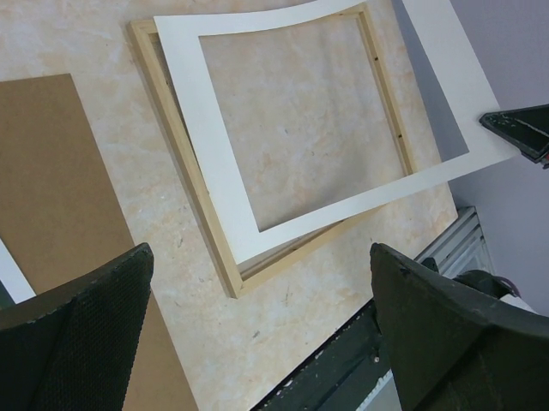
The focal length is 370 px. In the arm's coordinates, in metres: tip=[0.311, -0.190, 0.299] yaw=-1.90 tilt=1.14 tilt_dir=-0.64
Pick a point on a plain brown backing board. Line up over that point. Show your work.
Plain brown backing board: at (11, 128)
Spot straight below the gripper: (108, 263)
Offset right in the picture ≈ -0.095 m
Offset up in the picture ≈ 0.122 m
Picture right, in the arm's axes = (cos(yaw), sin(yaw)) = (cos(-1.90), sin(-1.90)) = (-0.323, -0.946)
Picture up, in the arm's axes = (-sin(yaw), cos(yaw)) = (0.946, -0.323)
Move = offset right · picture right + offset up · picture up = -0.095 · (-0.323, -0.946) + 0.122 · (0.946, -0.323) = (0.146, 0.050) m
Target = tip + move = (0.311, -0.190) + (0.146, 0.050) = (0.457, -0.140) m
Length of the move = √(0.146² + 0.050²) = 0.154 m
Lined up to begin with (within 0.02 m)? 0.154 ≥ 0.02, so no
